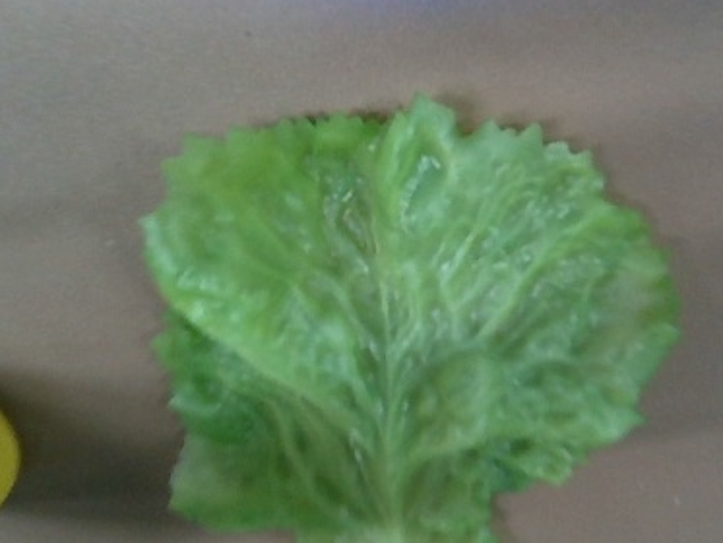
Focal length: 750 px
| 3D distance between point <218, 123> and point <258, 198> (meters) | 0.021 |
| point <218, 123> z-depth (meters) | 0.162 |
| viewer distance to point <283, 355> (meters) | 0.157 |
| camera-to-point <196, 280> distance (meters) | 0.149 |
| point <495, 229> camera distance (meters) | 0.156 |
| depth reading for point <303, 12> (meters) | 0.151 |
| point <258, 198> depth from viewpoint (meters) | 0.152 |
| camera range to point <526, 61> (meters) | 0.150 |
